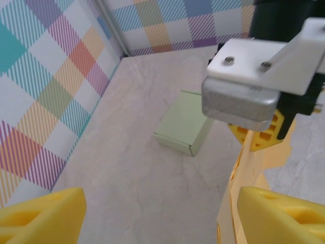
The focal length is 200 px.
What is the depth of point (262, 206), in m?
0.07
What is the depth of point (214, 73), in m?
0.11
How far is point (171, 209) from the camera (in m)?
0.40
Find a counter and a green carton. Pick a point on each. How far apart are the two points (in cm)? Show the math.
Counter: pixel (132, 178), depth ≈ 47.2 cm
Green carton: pixel (184, 122), depth ≈ 46.9 cm
Difference across the image ≈ 18.0 cm
Depth difference = 47.2 - 46.9 = 0.3 cm
Distance = √(difference across the image² + depth difference²) = √(18.0² + 0.3²) = 18.0 cm
